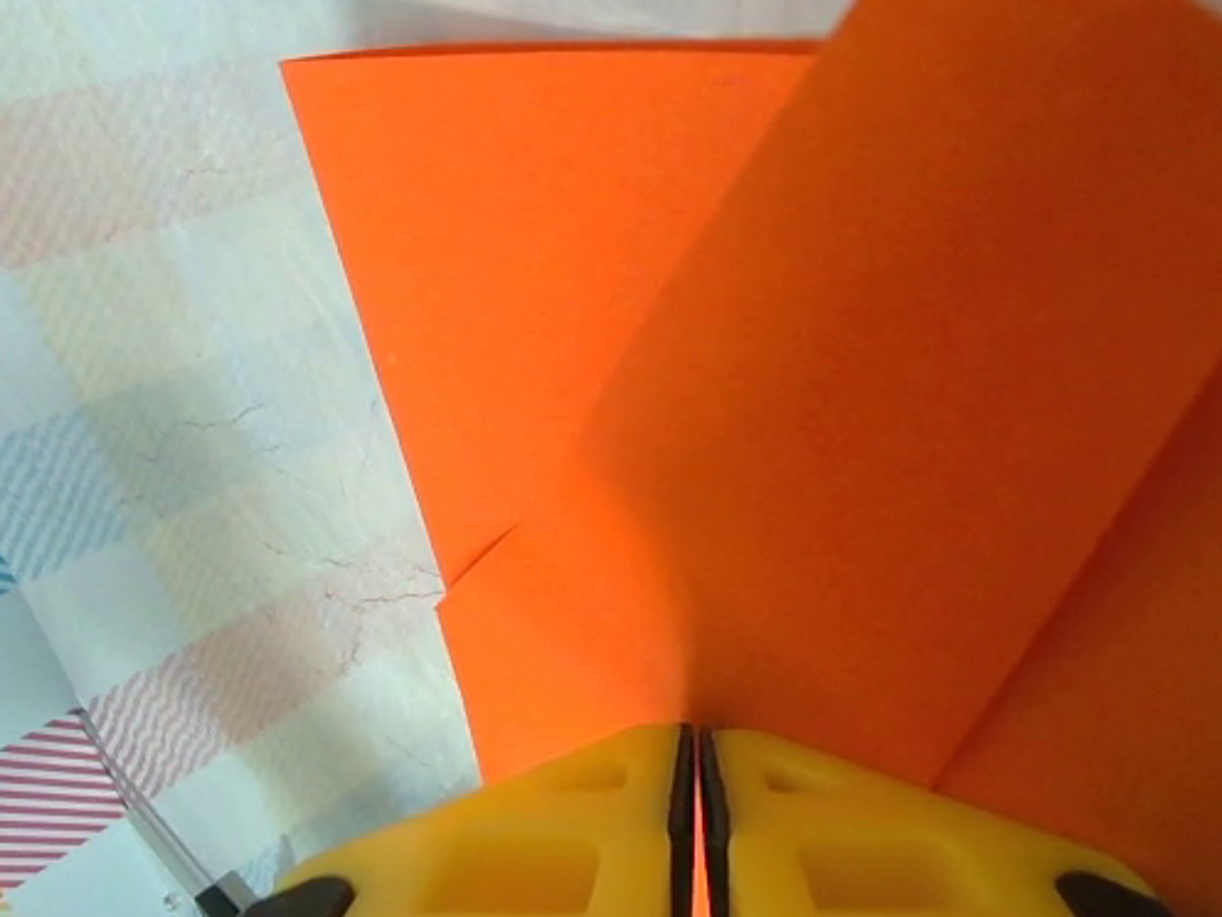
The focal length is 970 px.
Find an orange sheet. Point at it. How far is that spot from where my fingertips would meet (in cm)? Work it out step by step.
Where the fingertips would meet: at (701, 773), depth ≈ 9.3 cm
Orange sheet: at (1033, 183), depth ≈ 4.8 cm
Ahead = object depth - fingertip depth = 4.8 - 9.3 = -4.5 cm
Right of the fingertips ≈ 1.6 cm
Down from the fingertips ≈ -4.6 cm
Straight-line distance = √(ahead² + right² + down²) = √((-4.5)² + 1.6² + (-4.6)²) = 6.6 cm
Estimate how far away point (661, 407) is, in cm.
7.4
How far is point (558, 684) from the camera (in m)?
0.101
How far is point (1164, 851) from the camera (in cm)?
6.1
